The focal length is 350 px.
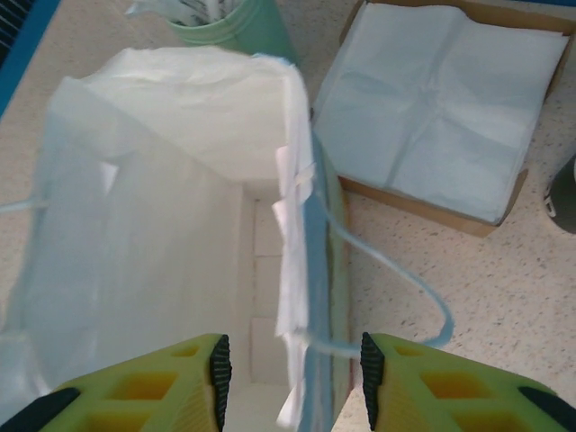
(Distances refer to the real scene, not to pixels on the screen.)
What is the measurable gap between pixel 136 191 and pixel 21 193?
0.435 metres

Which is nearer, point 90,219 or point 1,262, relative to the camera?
point 90,219

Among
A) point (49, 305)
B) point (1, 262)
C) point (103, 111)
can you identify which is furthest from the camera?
point (1, 262)

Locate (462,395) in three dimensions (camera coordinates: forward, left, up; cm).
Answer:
(7.0, -3.5, -3.5)

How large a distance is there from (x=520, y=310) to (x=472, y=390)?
32.7cm

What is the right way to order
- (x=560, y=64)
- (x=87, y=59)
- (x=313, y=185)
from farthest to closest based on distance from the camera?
(x=87, y=59)
(x=560, y=64)
(x=313, y=185)

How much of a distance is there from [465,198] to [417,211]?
4.9 centimetres

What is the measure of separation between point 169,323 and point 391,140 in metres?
0.265

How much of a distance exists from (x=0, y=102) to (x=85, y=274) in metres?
0.617

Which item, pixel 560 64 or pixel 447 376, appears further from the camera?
pixel 560 64

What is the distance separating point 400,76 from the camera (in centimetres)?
36.4

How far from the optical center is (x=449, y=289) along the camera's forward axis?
352mm

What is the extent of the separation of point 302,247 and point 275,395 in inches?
11.60

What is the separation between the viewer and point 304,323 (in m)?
0.134

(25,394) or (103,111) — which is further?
(103,111)

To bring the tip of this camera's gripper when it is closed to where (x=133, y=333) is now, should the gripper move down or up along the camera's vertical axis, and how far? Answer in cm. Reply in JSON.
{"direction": "down", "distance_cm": 4.1}

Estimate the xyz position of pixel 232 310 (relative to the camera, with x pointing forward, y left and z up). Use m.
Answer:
(0.364, 0.058, -0.093)

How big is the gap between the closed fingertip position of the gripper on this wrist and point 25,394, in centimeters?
14.8

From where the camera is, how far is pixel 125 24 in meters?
0.560

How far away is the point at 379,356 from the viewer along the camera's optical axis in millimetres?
77

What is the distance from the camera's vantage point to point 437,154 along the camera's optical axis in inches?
13.29

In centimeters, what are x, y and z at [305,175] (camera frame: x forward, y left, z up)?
(14.3, -0.7, 1.8)

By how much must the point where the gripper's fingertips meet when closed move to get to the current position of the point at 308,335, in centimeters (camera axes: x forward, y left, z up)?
(4.1, -0.6, -0.9)

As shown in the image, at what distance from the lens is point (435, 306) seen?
35.2 centimetres

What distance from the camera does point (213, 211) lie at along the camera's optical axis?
1.098ft

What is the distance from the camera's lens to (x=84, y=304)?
199 mm

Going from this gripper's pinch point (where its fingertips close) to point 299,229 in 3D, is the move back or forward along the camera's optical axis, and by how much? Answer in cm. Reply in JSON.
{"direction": "forward", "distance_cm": 4.9}
